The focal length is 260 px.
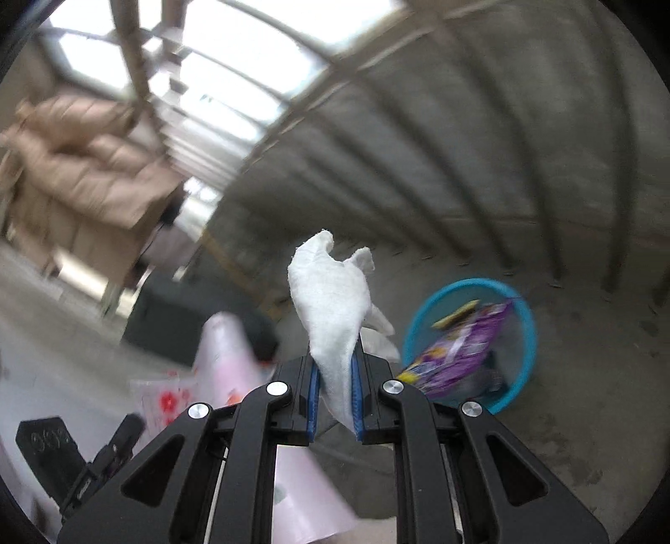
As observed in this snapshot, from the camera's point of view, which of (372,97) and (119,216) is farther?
(119,216)

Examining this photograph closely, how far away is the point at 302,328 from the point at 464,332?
3.092 ft

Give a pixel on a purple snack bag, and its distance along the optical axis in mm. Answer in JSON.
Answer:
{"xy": [461, 352], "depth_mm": 360}

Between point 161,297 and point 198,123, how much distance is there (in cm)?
79.1

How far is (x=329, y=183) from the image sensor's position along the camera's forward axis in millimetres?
829

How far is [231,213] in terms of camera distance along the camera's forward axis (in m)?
1.71

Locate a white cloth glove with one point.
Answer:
(331, 301)

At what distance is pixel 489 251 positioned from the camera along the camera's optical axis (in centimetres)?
62.5

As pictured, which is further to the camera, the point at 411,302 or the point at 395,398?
the point at 411,302

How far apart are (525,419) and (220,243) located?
184.7 cm

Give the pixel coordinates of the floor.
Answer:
(586,440)

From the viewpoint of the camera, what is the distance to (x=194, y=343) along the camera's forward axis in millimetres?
1118

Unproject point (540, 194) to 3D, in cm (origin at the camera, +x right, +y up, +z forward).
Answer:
(36.0, 13.9, 32.2)

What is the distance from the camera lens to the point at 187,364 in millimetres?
1102

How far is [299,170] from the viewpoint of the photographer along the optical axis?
0.83 m

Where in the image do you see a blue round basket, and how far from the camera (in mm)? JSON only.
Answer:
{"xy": [526, 335], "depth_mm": 298}

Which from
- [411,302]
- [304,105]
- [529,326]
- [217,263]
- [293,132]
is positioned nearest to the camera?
[529,326]

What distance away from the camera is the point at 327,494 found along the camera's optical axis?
0.23 metres

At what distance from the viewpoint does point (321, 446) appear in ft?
2.55

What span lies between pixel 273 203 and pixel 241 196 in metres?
0.32

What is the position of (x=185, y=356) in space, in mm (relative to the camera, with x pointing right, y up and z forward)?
(-738, -409, 1096)
